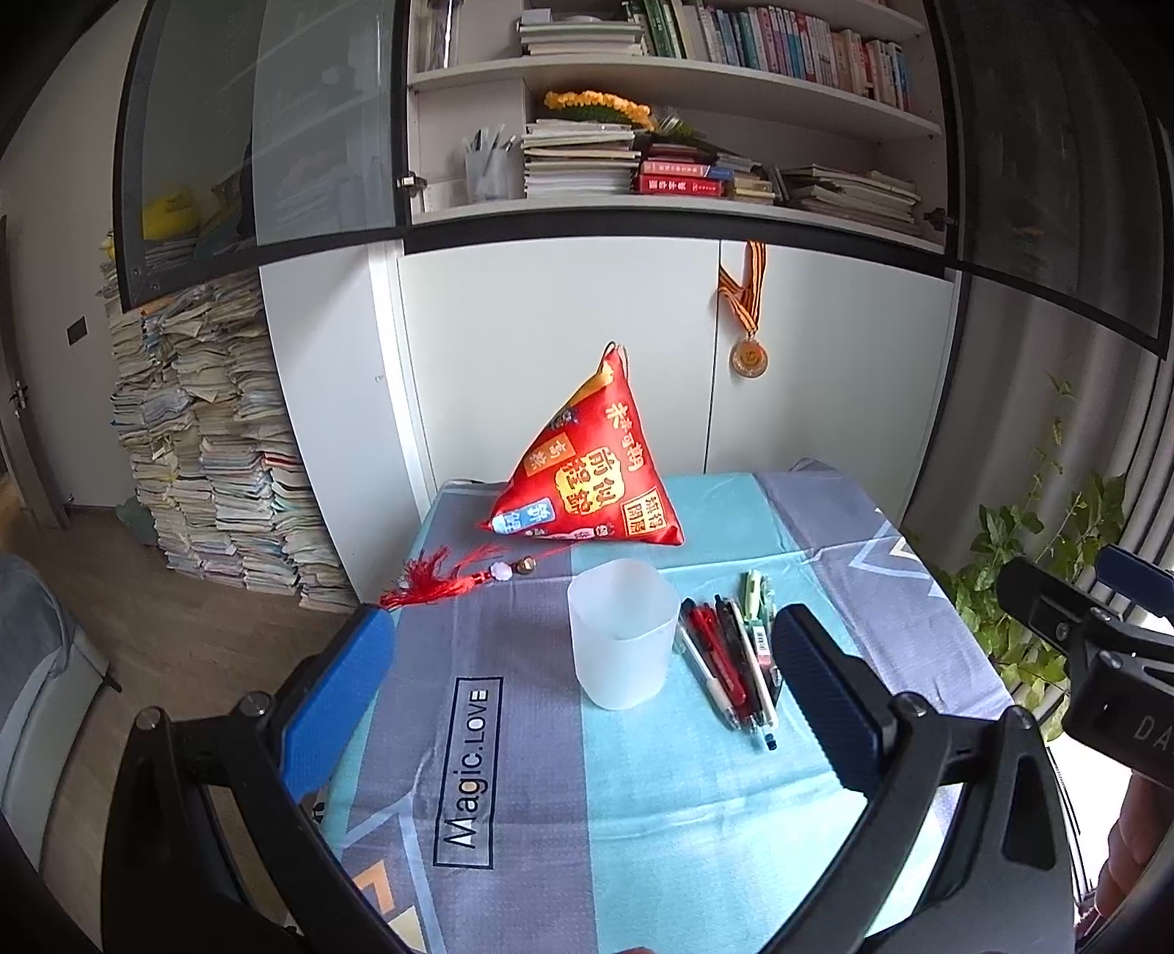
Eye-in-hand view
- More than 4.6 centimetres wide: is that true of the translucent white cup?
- Yes.
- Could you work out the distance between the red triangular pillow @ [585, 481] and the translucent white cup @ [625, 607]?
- 14.7 centimetres.
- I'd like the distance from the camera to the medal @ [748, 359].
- 69.7 centimetres.
